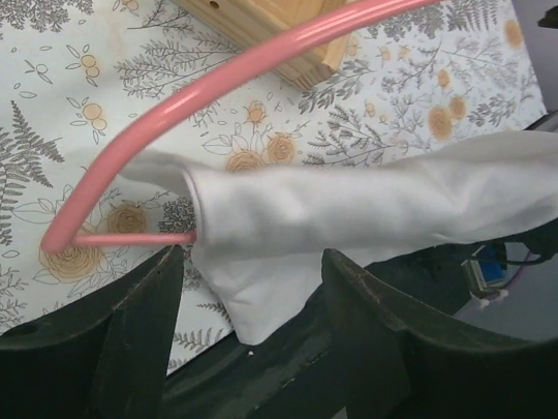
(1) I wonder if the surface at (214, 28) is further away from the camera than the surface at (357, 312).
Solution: Yes
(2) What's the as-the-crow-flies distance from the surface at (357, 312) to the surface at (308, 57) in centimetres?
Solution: 26.8
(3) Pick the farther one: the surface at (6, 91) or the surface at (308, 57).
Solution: surface at (308, 57)
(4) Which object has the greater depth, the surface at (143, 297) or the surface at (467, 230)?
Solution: surface at (467, 230)
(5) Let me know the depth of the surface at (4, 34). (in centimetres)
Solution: 25.4
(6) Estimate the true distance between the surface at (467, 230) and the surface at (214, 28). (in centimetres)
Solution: 24.6
